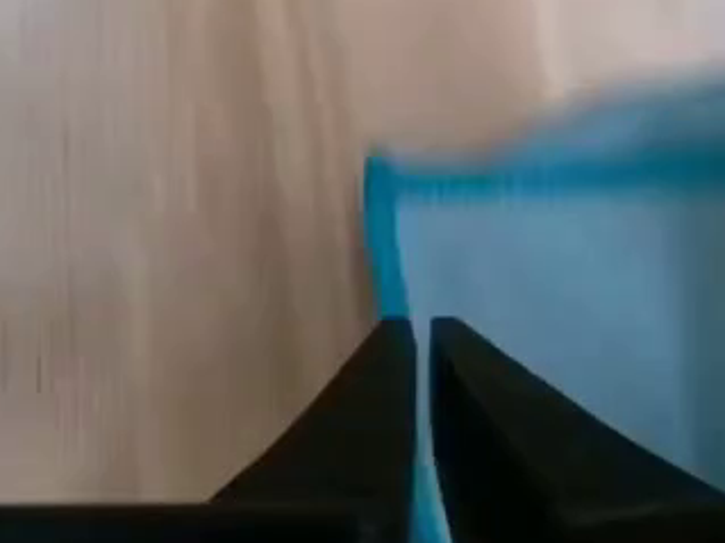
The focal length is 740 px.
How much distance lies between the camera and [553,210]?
0.16 metres

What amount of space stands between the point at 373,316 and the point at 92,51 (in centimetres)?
7.3

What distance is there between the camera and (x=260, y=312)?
137 mm

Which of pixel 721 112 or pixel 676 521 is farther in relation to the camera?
pixel 721 112

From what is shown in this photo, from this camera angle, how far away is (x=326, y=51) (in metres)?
0.15

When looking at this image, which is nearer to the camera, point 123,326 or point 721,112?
point 123,326

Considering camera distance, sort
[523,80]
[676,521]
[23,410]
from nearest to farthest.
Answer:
1. [676,521]
2. [23,410]
3. [523,80]

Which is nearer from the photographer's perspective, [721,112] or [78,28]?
[78,28]

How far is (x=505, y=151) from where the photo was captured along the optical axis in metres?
0.16

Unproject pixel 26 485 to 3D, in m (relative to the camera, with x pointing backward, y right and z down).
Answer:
(-0.121, -0.055, 0.035)

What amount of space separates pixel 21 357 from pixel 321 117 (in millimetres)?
70

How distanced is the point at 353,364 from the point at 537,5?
115 millimetres

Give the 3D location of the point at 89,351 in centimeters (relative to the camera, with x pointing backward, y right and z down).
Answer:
(-12.6, -4.7, 1.4)

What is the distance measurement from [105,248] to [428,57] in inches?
3.05

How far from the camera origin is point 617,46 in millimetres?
174

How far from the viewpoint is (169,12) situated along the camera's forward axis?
0.14 m

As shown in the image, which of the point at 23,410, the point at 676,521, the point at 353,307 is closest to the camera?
the point at 676,521

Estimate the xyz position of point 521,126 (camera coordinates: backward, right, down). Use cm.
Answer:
(-16.2, 3.5, -3.2)

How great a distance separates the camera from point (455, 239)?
0.15m

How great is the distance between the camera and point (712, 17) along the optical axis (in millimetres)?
187

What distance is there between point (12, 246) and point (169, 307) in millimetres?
28

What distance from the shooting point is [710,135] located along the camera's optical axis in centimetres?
18.0

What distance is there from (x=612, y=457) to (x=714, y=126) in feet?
0.47
